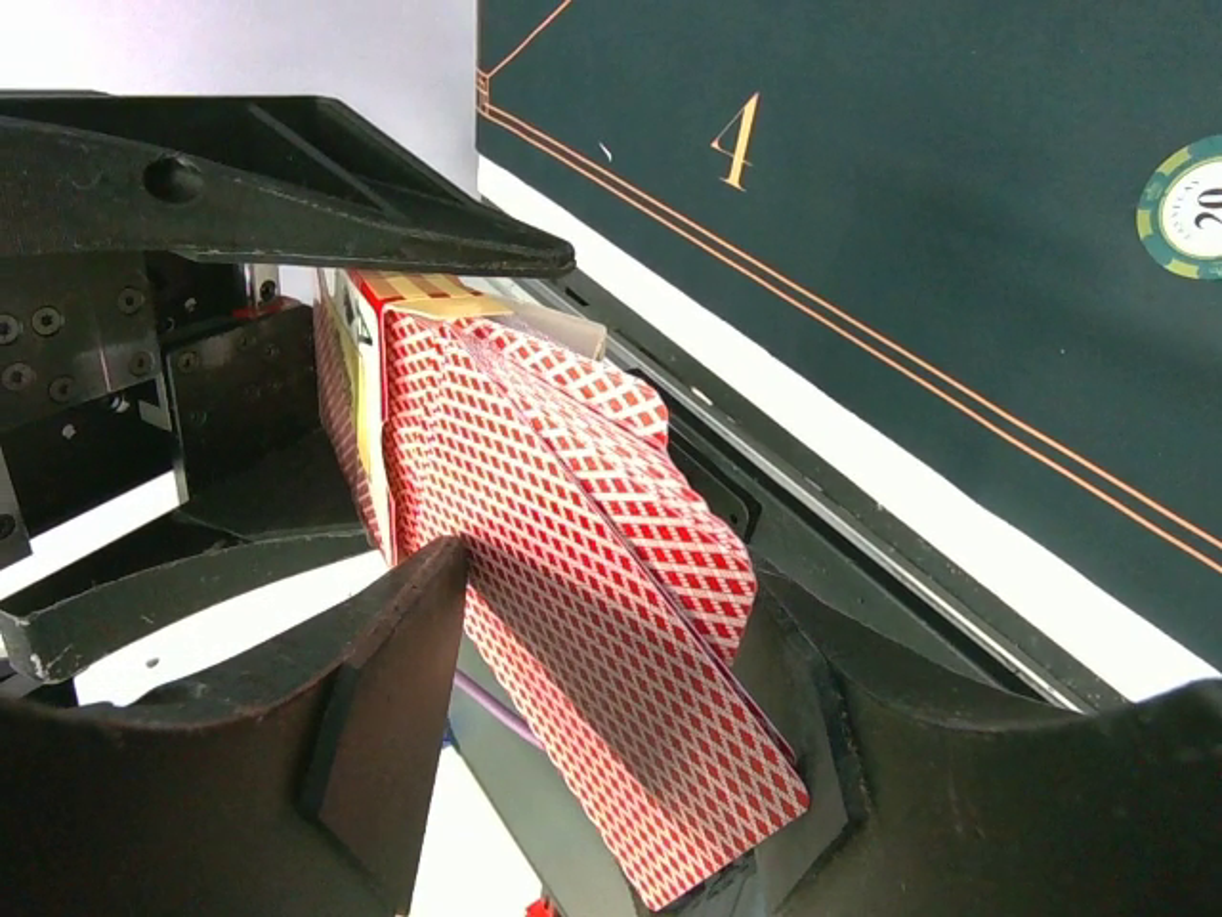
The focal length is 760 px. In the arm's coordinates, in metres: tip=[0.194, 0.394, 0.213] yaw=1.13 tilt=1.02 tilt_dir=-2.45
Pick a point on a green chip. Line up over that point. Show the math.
Green chip: pixel (1186, 209)
Going straight down, the gripper lands at: (1100, 348)
Gap right in the picture ≈ 0.012 m
Gap up in the picture ≈ 0.049 m
Picture right, in the arm's axes = (cos(yaw), sin(yaw)) = (cos(1.13), sin(1.13)) = (0.427, 0.904)
Picture up, in the arm's axes = (-sin(yaw), cos(yaw)) = (-0.904, 0.427)
Move = gap right × picture right + gap up × picture up = 0.012 × (0.427, 0.904) + 0.049 × (-0.904, 0.427) = (-0.039, 0.032) m
Goal = tip + move = (0.194, 0.394) + (-0.039, 0.032) = (0.155, 0.426) m
Length of the move = √((-0.039)² + 0.032²) = 0.050 m
Lined up to begin with (within 0.02 m)? 0.050 ≥ 0.02, so no
